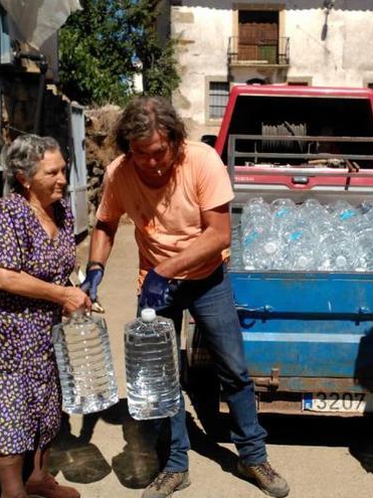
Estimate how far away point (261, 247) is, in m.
4.250
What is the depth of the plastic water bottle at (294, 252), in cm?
428.1
